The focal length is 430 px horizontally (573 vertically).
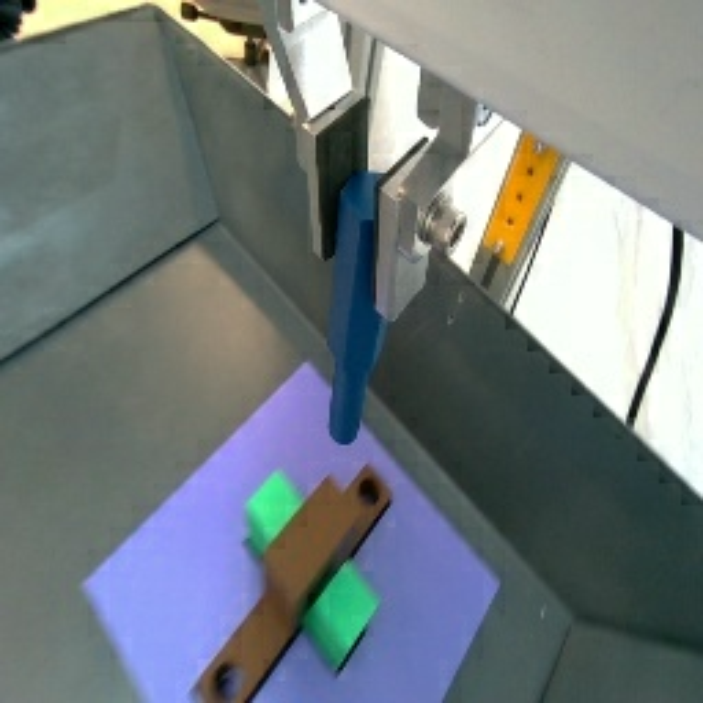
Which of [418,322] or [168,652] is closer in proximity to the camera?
[168,652]

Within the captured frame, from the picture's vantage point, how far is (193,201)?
1.824 ft

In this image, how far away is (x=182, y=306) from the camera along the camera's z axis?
0.507 metres

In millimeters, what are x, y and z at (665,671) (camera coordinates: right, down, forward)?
(252, 188, 333)

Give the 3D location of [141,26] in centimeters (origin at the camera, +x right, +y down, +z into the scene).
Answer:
(-24.6, -29.6, 51.6)

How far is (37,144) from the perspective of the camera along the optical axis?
45.6 centimetres

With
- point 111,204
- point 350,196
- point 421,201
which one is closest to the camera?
point 421,201

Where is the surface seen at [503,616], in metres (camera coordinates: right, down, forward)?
(0.149, 0.185, 0.396)

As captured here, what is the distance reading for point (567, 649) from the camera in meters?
0.381

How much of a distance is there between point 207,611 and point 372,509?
0.140 meters

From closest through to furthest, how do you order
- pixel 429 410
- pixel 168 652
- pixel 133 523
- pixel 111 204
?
pixel 168 652 → pixel 133 523 → pixel 429 410 → pixel 111 204

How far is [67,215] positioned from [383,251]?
18.66 inches

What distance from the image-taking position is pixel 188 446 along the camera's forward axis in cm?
42.9

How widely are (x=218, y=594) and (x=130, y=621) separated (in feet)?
0.202

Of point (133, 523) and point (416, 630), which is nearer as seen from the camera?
point (416, 630)

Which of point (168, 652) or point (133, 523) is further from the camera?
point (133, 523)

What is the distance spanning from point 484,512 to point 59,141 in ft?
1.791

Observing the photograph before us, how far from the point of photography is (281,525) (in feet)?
0.972

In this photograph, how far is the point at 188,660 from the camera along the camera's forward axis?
0.300 meters

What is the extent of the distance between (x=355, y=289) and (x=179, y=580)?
25.8cm

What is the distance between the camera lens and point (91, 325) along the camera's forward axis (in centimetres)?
47.6

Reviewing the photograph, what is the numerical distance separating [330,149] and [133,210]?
0.458 metres

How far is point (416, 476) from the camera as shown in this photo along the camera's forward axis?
1.471 ft
